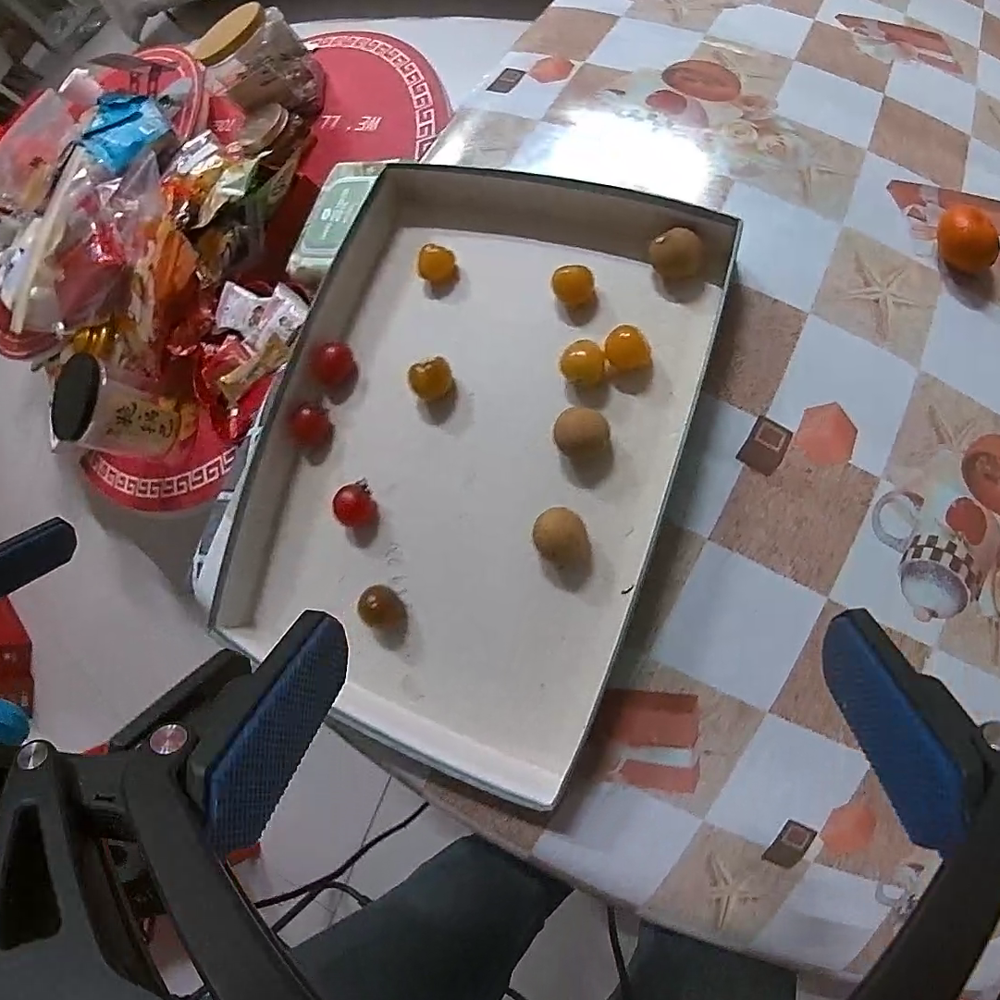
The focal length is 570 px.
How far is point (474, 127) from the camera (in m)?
0.328
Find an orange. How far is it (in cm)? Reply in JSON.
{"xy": [969, 246], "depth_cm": 23.7}
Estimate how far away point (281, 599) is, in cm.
28.3
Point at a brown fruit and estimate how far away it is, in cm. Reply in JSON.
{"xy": [578, 434], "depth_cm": 25.3}
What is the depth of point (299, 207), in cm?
53.3
